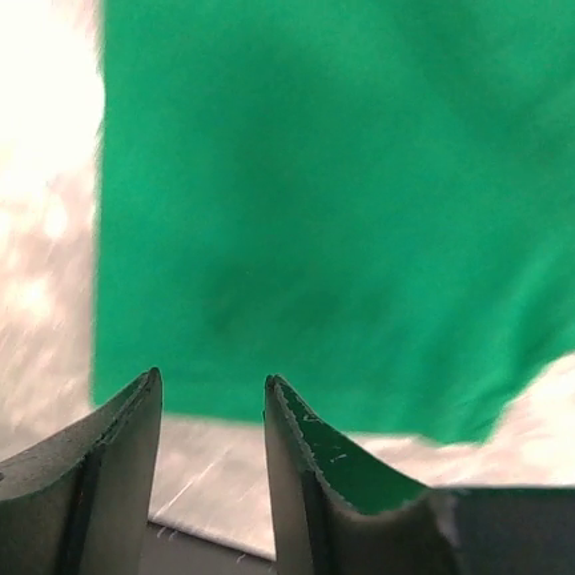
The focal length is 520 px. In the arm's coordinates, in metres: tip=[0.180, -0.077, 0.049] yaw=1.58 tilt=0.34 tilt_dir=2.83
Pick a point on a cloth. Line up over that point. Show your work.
Cloth: at (386, 205)
Where the gripper would land: (204, 309)
Gap right in the picture ≈ 0.059 m
Gap up in the picture ≈ 0.037 m
Picture right, in the arm's axes = (cos(yaw), sin(yaw)) = (cos(1.58), sin(1.58)) = (-0.009, 1.000)
Picture up, in the arm's axes = (-sin(yaw), cos(yaw)) = (-1.000, -0.009)
Move = gap right × picture right + gap up × picture up = 0.059 × (-0.009, 1.000) + 0.037 × (-1.000, -0.009) = (-0.038, 0.059) m
Target = tip + move = (0.180, -0.077) + (-0.038, 0.059) = (0.142, -0.018) m
Distance to move = √((-0.038)² + 0.059²) = 0.070 m
Lined up before moving (within 0.02 m)? 0.070 ≥ 0.02, so no
